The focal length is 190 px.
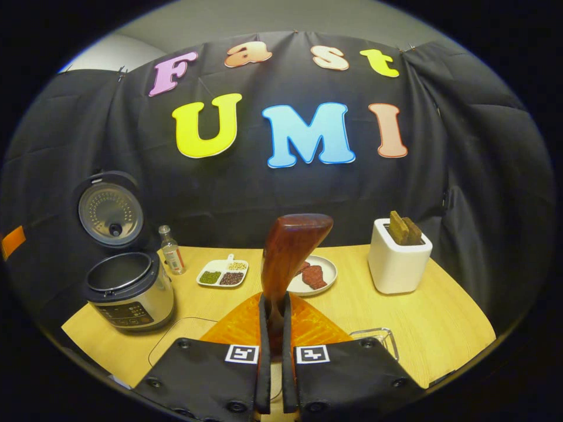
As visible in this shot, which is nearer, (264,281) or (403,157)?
(264,281)

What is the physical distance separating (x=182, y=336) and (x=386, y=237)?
0.56m

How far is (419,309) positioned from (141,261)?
0.69 metres

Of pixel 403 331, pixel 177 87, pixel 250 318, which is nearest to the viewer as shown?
pixel 250 318

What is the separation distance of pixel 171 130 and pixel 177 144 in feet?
0.28

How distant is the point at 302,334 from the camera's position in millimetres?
81

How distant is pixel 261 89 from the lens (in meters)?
0.65

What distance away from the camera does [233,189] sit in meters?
0.76

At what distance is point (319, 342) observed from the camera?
0.07m

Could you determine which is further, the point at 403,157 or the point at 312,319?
the point at 403,157

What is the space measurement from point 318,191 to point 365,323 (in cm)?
59.2

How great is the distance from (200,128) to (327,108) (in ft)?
1.80

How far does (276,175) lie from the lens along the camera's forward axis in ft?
2.48

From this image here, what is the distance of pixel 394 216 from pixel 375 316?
0.935 feet

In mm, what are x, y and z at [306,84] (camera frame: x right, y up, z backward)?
(115, 637, -646)

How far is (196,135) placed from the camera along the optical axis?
0.68 metres

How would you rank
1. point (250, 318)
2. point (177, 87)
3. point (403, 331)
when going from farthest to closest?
1. point (177, 87)
2. point (403, 331)
3. point (250, 318)

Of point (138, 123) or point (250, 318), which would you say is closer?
point (250, 318)

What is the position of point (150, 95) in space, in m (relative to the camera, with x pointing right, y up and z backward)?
(-0.635, 0.650, -0.573)

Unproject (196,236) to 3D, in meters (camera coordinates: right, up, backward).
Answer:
(-0.399, -0.135, -0.810)

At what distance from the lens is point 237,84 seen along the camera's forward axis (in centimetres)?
63.1

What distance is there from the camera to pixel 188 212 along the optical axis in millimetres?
777

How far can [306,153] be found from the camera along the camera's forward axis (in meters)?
0.73
